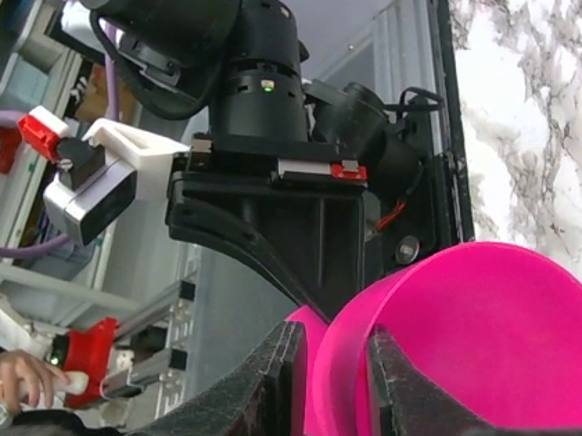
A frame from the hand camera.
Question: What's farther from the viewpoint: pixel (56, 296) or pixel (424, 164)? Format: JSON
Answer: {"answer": "pixel (56, 296)"}

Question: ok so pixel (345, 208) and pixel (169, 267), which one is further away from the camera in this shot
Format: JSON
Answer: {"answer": "pixel (169, 267)"}

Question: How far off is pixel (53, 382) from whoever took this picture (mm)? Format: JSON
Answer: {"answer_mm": 1062}

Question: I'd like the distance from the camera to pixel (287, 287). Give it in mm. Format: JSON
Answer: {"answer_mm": 292}

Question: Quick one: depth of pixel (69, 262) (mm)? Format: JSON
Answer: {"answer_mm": 2150}

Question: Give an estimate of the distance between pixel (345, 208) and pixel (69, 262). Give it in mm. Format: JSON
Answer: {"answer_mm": 2048}

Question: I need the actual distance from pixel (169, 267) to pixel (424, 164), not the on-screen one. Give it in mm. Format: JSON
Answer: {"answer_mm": 2240}

